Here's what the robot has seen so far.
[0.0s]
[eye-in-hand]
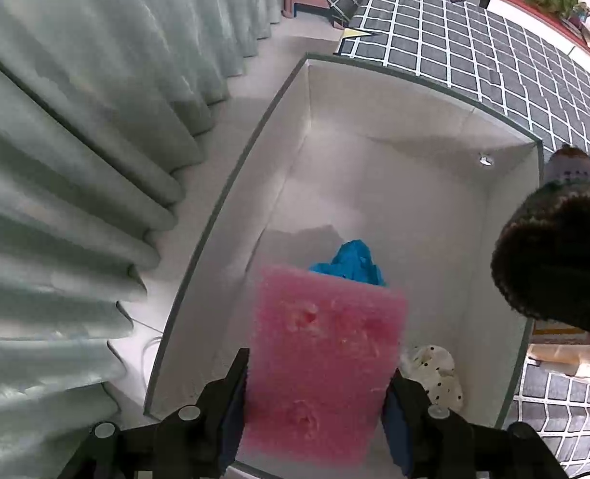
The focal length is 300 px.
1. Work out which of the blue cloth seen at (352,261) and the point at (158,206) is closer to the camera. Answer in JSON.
{"value": "blue cloth seen at (352,261)"}
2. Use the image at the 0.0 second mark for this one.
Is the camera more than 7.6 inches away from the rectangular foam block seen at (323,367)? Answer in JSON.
{"value": false}
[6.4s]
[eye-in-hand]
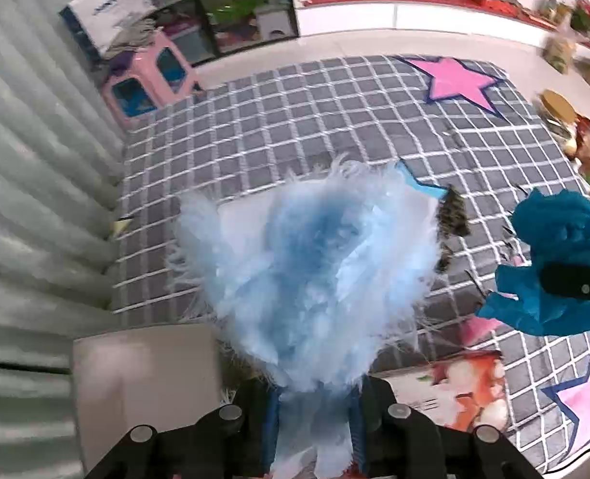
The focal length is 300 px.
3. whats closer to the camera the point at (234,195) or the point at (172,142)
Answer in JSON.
{"value": "point at (234,195)"}
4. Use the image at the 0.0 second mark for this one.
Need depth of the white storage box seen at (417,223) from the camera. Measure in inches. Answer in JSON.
{"value_in": 10.0}
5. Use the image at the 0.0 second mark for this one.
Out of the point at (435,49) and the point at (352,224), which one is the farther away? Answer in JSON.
{"value": "point at (435,49)"}
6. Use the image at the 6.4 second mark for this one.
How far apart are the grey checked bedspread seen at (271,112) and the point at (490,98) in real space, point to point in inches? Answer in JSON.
{"value_in": 16.5}
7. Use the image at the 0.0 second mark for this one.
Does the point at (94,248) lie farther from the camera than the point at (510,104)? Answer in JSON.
{"value": true}
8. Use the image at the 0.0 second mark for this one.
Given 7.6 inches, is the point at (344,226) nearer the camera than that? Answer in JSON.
{"value": false}
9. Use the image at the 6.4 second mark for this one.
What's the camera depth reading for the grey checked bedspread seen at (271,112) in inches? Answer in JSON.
{"value_in": 18.5}
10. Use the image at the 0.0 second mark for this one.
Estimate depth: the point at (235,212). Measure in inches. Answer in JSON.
{"value_in": 7.5}
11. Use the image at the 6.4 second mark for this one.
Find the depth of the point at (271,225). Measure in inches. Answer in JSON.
{"value_in": 3.1}
